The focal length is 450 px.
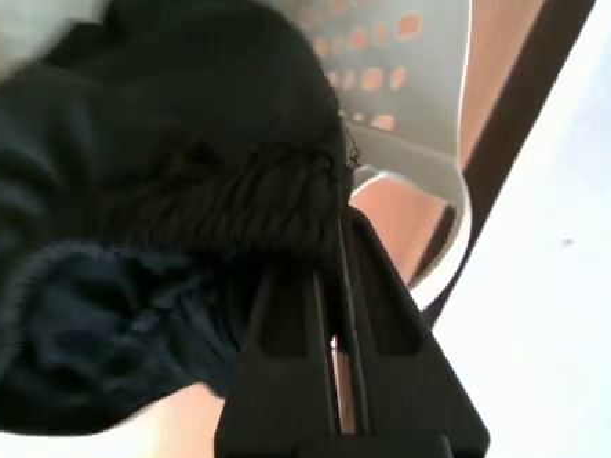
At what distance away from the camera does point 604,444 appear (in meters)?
0.458

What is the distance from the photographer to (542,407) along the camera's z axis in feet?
1.696

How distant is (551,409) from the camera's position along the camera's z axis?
509 millimetres

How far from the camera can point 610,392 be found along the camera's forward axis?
0.465m

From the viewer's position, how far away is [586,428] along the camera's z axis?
472 millimetres

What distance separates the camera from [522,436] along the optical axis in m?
0.527

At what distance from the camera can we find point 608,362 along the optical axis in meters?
0.475
